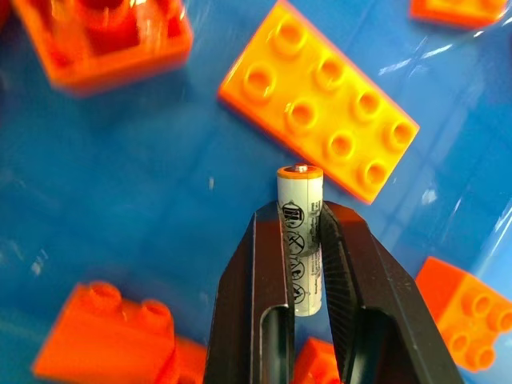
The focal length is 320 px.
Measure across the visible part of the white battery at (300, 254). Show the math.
Actual size ≈ 4.9 cm
Edges: (300, 165), (300, 316)
Size in pixels = 316 − 165 = 151 px
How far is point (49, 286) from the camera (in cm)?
9.0
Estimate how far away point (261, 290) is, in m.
0.062
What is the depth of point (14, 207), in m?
0.086
